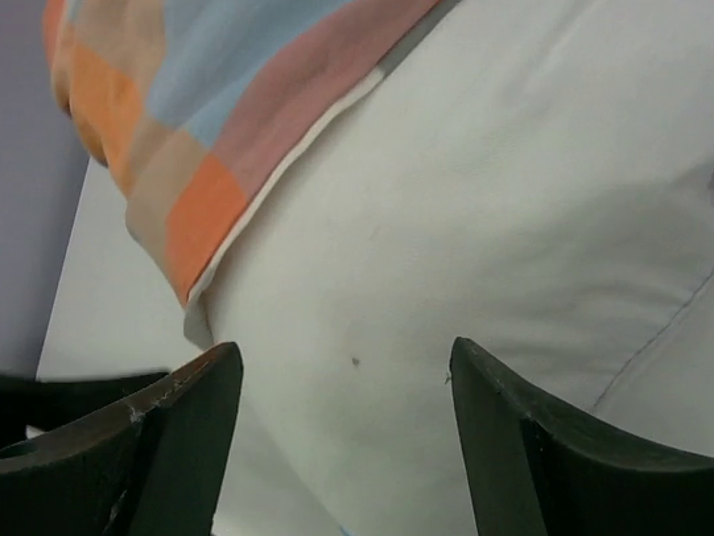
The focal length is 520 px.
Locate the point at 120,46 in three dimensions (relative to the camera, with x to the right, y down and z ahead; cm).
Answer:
(-13.2, -12.3, 29.3)

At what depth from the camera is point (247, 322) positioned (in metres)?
0.24

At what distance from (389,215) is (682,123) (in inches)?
3.93

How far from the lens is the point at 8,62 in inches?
27.29

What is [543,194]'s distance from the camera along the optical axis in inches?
6.73

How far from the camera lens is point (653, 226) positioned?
162mm

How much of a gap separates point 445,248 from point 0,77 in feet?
2.45

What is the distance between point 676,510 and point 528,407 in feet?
0.15

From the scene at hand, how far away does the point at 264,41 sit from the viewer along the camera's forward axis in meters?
0.22

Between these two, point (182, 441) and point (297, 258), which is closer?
point (182, 441)

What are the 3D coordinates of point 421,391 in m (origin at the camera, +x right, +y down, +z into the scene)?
(0.026, 0.049, 0.207)

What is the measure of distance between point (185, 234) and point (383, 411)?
122 millimetres

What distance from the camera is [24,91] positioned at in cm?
71.0

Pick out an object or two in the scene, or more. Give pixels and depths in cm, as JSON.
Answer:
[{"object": "pillow", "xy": [494, 264], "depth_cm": 18.2}, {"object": "case", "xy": [231, 93], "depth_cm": 22.7}]

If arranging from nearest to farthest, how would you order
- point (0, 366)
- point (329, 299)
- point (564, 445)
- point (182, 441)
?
point (564, 445)
point (182, 441)
point (329, 299)
point (0, 366)

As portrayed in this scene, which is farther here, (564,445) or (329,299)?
(329,299)

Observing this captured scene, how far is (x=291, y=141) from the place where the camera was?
0.21 meters

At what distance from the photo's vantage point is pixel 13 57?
27.41 inches
